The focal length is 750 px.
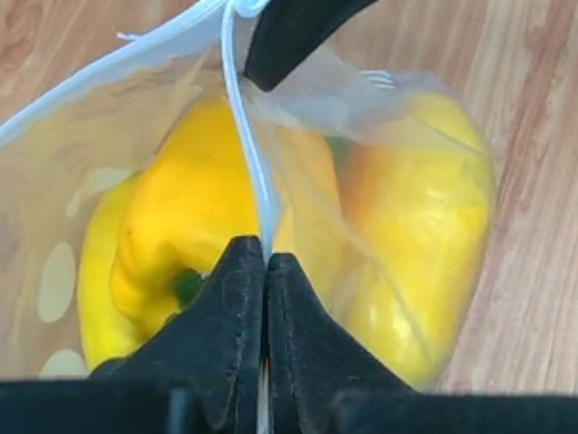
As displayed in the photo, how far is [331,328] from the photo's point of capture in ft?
0.33

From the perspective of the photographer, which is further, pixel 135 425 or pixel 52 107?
pixel 52 107

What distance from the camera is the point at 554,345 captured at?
38.6cm

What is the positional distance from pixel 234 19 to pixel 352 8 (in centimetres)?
3.3

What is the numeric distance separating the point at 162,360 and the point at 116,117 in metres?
0.12

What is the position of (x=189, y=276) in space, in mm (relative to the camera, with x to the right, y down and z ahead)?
(-30, 18, 223)

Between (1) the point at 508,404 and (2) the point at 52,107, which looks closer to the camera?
(1) the point at 508,404

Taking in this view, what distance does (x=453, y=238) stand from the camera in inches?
9.75

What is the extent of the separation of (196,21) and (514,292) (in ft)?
0.94

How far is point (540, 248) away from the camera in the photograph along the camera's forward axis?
1.308 ft

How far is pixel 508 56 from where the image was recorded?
0.43 m

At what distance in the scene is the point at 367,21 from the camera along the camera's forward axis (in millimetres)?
435

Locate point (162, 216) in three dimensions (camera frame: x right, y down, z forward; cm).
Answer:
(-3.7, 0.0, 21.5)

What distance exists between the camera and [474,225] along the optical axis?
25.4 cm

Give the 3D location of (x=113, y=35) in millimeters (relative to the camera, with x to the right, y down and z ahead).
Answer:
(-106, -109, 437)

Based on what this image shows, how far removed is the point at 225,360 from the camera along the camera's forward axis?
88 mm

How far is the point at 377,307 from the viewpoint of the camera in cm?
22.9

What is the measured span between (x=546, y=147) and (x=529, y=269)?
7.0cm

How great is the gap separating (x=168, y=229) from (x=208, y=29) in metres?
0.07

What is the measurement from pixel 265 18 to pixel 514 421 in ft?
0.46
